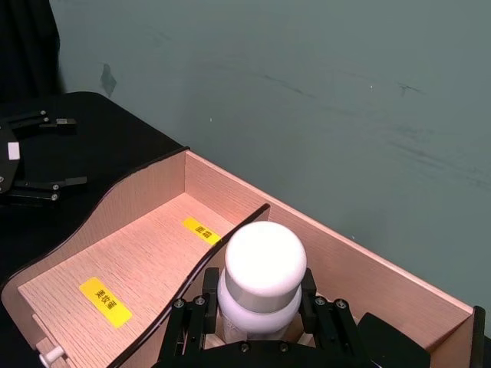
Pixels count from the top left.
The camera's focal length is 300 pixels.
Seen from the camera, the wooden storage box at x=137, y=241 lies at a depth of 11 inches.
